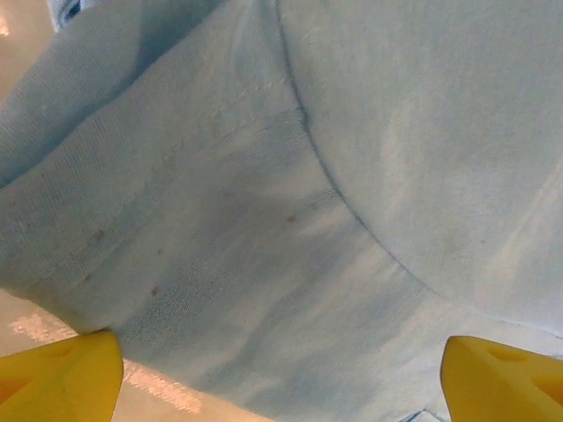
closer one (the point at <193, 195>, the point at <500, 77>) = the point at <193, 195>
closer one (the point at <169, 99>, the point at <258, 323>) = the point at <169, 99>
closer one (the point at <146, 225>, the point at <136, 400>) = the point at <146, 225>
